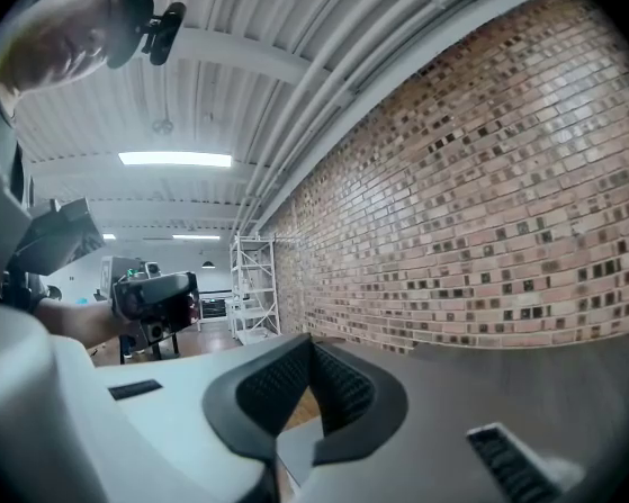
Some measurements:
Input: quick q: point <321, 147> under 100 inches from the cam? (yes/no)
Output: Yes
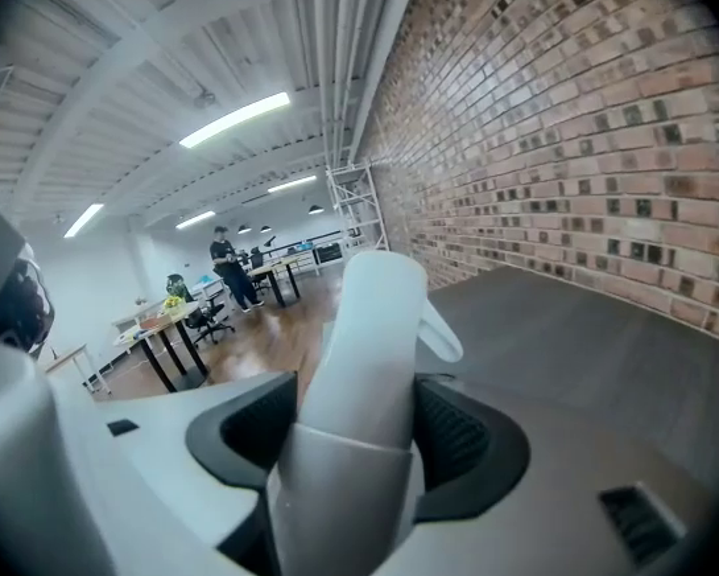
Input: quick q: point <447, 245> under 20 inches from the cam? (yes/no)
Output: No
